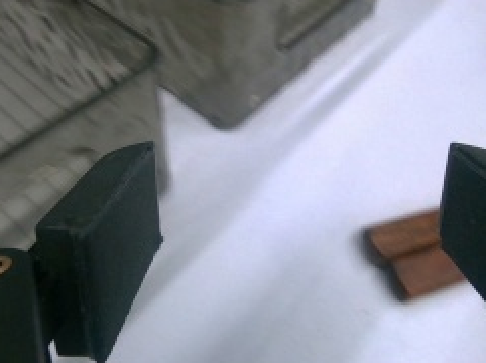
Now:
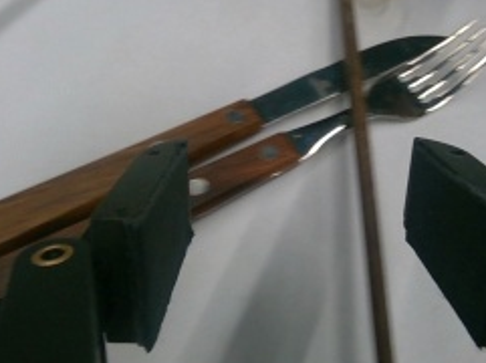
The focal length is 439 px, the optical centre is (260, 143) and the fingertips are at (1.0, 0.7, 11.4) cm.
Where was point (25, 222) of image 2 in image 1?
[413, 241]
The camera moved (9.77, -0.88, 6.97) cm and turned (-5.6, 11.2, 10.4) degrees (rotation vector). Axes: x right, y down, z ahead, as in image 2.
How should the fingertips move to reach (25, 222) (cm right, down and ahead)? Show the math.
Same point in image 1: (413, 241)
Lens distortion: small
Without the rotation = (413, 241) rotated by (5.6, -11.2, -10.4) degrees = (331, 173)
Parallax in x = 331 − 25 = 306 px
Pixels from centre = 331 − 260 = 71 px
Depth = (focal length × move right − pixels from centre × move ahead) ÷ parallax = (439 × 9.77 − 71 × 6.97) ÷ 306 = (4289.03 − 494.87) ÷ 306 = 3794.16 ÷ 306 = 12.4 cm
Right of the camera = (x − centre x) × depth ÷ focal length = (25 − 260) × 12.4 ÷ 439 = -6.6 cm
Down from the camera = (y − centre y) × depth ÷ focal length = (222 − 143) × 12.4 ÷ 439 = 2.2 cm
Offset = (right, down, depth) − fingertips = (-6.6, 2.2, 12.4) − (1.0, 0.7, 11.4) = (-7.6, 1.5, 1.0) cm
Between the fingers? no
